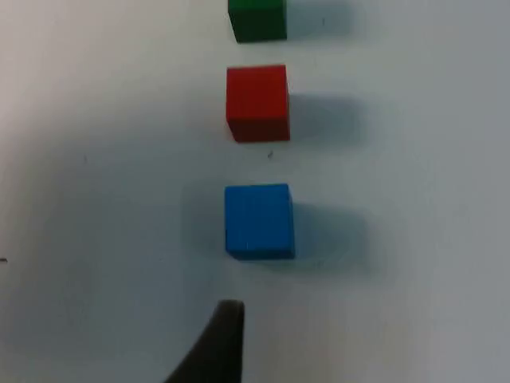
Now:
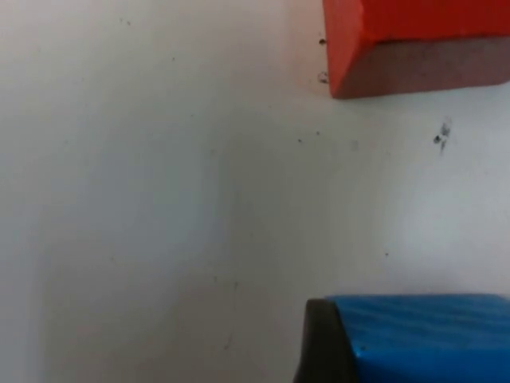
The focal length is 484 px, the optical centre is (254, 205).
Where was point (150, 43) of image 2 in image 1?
[182, 106]
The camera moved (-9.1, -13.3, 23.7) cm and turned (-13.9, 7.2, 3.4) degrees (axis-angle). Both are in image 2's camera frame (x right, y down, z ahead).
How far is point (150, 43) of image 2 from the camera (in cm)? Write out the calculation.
Same point in image 1: (182, 106)
Lens distortion: small
Without the rotation = (182, 106) rotated by (13.9, -7.2, -3.4) degrees = (99, -24)
Disparity in y = -24 - 43 = -67 px
Pixels from centre = -24 - 205 = -229 px
Depth = (focal length * move down - pixels from centre * move ahead) / disparity = (484 * (-13.3) - (-229) * 23.7) / (-67) = (-6437.2 - (-5427.3)) / (-67) = -1009.9 / (-67) = 15.1 cm
